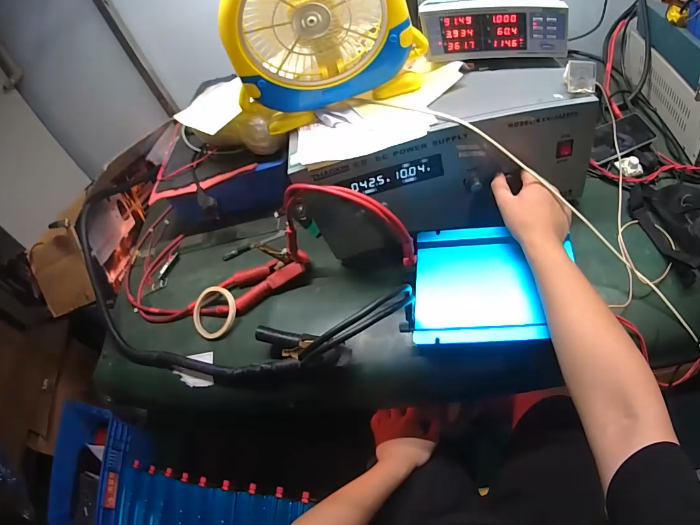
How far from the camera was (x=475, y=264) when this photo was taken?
1.678ft

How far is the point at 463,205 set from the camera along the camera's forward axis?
537 millimetres

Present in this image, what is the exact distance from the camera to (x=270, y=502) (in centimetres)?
70.3

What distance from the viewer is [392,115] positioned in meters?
0.48

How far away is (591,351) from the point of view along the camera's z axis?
0.32m

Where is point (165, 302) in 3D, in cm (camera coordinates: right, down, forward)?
(-38.7, 7.8, 73.6)

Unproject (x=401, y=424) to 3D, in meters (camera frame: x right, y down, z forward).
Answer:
(0.087, 0.283, 0.630)

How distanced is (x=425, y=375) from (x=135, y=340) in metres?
0.60

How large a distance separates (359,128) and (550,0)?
346mm

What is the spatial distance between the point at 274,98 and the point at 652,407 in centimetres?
58.0

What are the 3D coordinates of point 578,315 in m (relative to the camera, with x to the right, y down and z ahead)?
(0.239, 0.054, 0.352)

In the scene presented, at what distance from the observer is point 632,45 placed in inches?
25.48

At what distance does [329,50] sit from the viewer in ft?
1.76

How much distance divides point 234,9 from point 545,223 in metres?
0.48

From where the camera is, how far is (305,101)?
51.0cm

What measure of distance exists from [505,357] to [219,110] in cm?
63.2

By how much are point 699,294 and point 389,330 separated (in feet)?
1.62

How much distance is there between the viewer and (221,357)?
615mm
